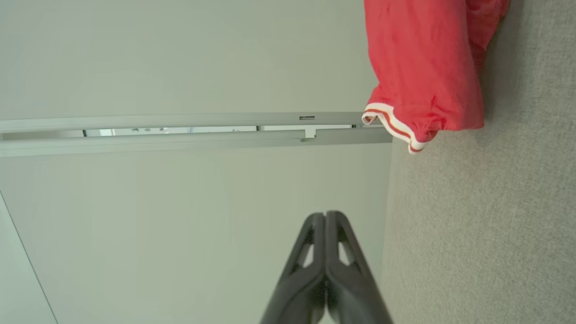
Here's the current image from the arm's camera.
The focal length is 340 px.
Input: From the camera, how far is the point at column 95, row 240?
(A) 2756 millimeters
(B) 1540 millimeters
(C) 481 millimeters
(D) 860 millimeters
Output: D
Input: Answer this for the image: the point at column 221, row 199 closer to the camera than the point at column 498, row 299?
(A) No
(B) Yes
Output: A
Input: Distance of the point at column 75, row 3 from the lens?
(A) 719 millimeters
(B) 381 millimeters
(C) 1354 millimeters
Output: A
Input: Distance, the point at column 164, row 30 to the point at column 75, row 3?
(A) 43 millimeters
(B) 341 millimeters
(C) 86 millimeters
(D) 172 millimeters
Output: D
Input: If I'm looking through this camera, how far away is the point at column 12, row 238?
(A) 105 millimeters
(B) 847 millimeters
(C) 211 millimeters
(D) 423 millimeters
Output: B
Input: Give me the depth of the point at column 59, row 83.
(A) 769 millimeters
(B) 490 millimeters
(C) 312 millimeters
Output: A
Input: distance from camera to the point at column 164, row 30?
(A) 1602 millimeters
(B) 340 millimeters
(C) 738 millimeters
Output: C
